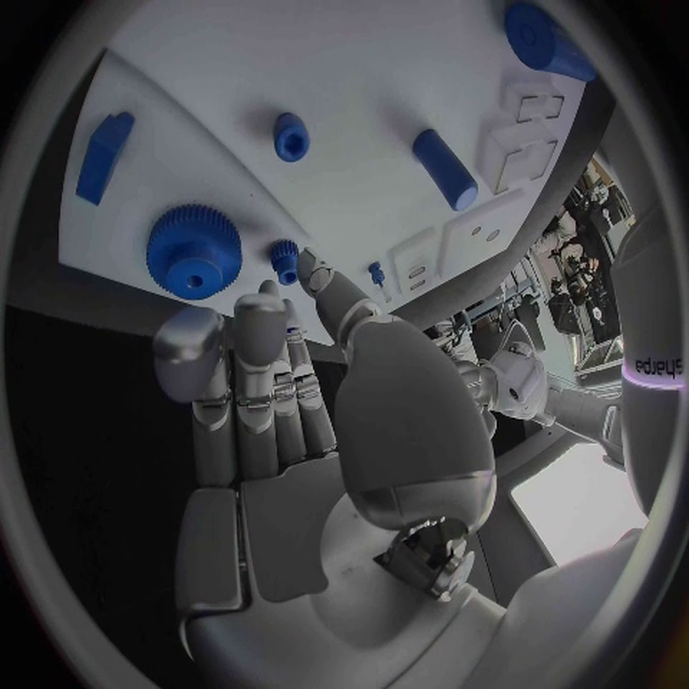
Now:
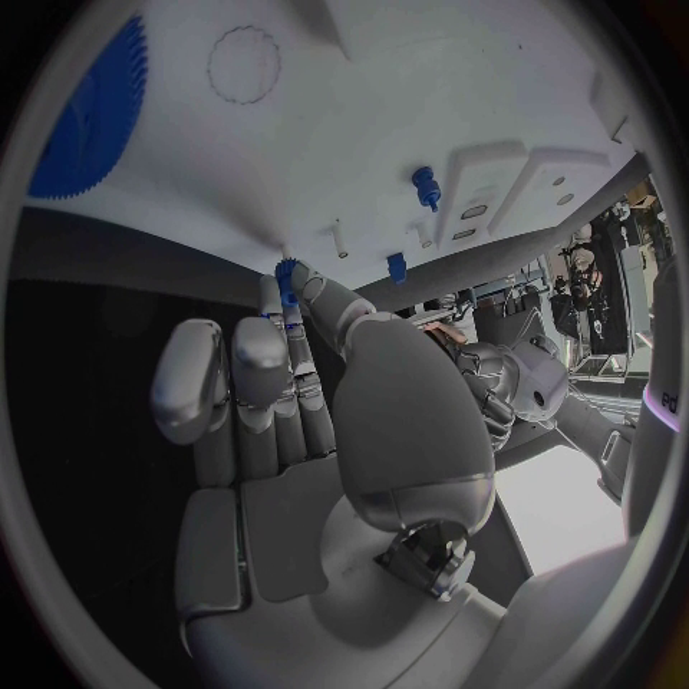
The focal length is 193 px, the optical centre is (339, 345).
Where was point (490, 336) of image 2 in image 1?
[489, 354]
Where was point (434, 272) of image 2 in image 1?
[412, 311]
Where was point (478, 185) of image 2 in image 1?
[411, 259]
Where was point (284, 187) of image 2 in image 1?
[298, 290]
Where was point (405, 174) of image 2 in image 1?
[363, 268]
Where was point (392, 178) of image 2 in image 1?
[356, 273]
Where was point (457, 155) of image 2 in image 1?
[391, 250]
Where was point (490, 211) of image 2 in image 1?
[431, 267]
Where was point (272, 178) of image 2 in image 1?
[291, 287]
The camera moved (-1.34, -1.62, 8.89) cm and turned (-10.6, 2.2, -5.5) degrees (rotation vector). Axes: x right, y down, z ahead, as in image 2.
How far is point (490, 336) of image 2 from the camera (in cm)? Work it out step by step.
Match in image 1: (489, 354)
Lens distortion: too large to triangulate
Estimated depth ~ 120.0 cm
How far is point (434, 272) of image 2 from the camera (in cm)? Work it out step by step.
Match in image 1: (412, 311)
Lens distortion: too large to triangulate
Estimated depth ~ 31.1 cm
